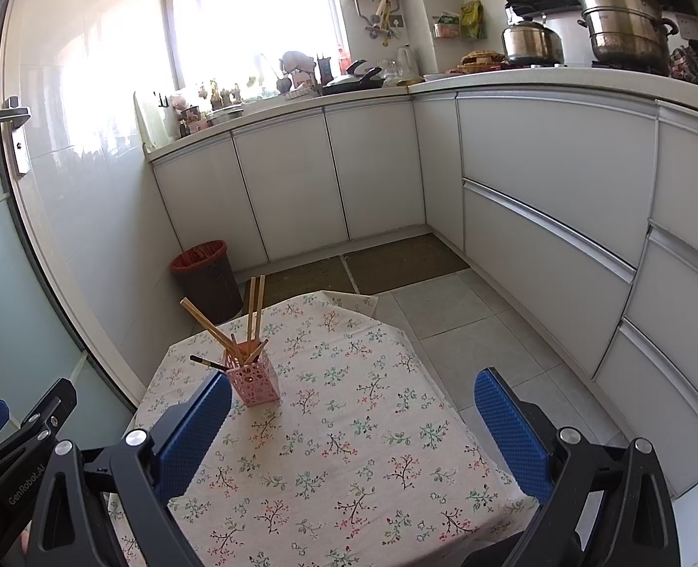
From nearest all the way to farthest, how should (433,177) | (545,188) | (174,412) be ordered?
(174,412) < (545,188) < (433,177)

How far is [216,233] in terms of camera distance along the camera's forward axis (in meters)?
1.31

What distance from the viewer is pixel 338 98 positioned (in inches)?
43.77

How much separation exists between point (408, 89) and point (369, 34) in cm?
72.7

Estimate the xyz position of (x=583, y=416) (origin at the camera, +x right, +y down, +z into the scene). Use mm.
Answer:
(618, 348, 562)

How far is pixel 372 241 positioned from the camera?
4.995ft

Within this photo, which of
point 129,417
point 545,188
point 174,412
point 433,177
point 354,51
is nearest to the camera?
point 174,412

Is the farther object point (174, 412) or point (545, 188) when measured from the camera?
point (545, 188)

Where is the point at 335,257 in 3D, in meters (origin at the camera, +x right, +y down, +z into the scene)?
(-0.070, -0.133, 1.535)

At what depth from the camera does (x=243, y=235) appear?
1.35 meters

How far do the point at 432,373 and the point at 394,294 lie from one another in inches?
16.90

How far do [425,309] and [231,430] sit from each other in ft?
2.62

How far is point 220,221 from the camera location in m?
1.29

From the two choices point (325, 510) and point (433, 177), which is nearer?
point (325, 510)

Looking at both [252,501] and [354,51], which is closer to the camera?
[252,501]

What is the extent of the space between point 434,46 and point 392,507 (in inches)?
73.45

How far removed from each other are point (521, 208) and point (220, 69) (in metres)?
1.84

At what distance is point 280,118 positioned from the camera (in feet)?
3.67

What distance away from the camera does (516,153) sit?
671 mm

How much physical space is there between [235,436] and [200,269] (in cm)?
79.7

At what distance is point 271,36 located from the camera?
1372 millimetres

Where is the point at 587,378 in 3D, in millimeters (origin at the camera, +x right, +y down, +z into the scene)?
(632, 249, 589)

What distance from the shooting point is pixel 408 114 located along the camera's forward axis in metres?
1.21
